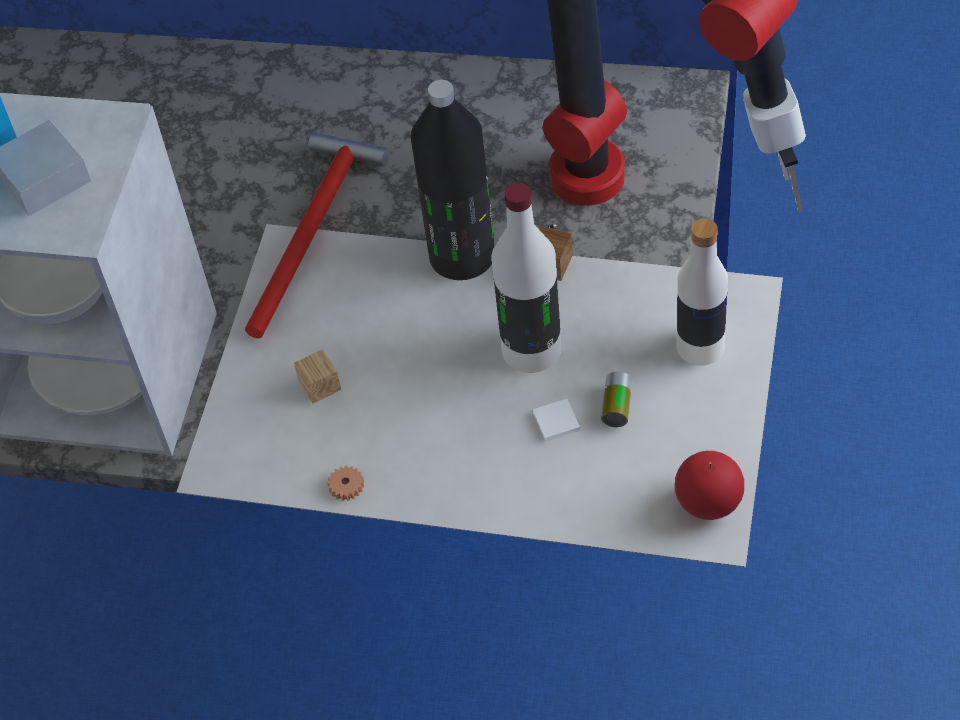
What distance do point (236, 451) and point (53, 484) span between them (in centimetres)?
114.7

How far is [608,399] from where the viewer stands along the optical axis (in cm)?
228.2

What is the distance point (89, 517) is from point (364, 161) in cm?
106.7

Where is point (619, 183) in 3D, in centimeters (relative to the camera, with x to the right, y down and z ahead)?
(18.6, -23.6, 250.2)

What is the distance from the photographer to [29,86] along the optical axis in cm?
272.1

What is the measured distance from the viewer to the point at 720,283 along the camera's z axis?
87.57 inches

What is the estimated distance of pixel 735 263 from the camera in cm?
353.7

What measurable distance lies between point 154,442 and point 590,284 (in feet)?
1.942

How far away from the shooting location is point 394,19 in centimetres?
265.8

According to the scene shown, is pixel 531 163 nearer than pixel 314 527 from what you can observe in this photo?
Yes

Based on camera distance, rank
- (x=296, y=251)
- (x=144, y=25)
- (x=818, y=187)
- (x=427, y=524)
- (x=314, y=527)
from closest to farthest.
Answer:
1. (x=427, y=524)
2. (x=296, y=251)
3. (x=144, y=25)
4. (x=314, y=527)
5. (x=818, y=187)

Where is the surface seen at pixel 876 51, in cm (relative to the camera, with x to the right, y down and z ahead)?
(81.2, -63.2, 383.2)

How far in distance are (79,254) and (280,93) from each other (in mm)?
730

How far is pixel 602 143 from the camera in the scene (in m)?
2.433

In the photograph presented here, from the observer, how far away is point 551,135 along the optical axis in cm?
243.8

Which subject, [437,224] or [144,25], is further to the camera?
[144,25]

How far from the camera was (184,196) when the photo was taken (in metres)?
2.572
